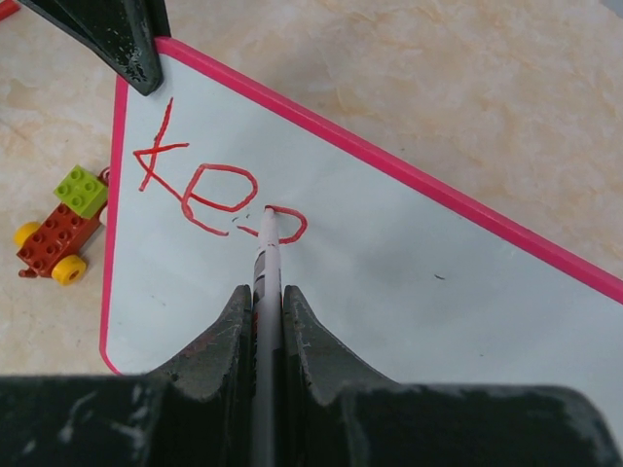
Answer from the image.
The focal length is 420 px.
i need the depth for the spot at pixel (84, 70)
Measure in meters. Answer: 0.402 m.
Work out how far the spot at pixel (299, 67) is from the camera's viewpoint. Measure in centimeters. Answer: 40.9 cm.
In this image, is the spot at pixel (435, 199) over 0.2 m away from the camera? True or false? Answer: False.
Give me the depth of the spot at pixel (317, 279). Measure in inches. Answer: 7.9 in.
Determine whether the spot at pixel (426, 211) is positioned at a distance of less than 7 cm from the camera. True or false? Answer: False.
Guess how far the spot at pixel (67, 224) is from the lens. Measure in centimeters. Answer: 35.0 cm.
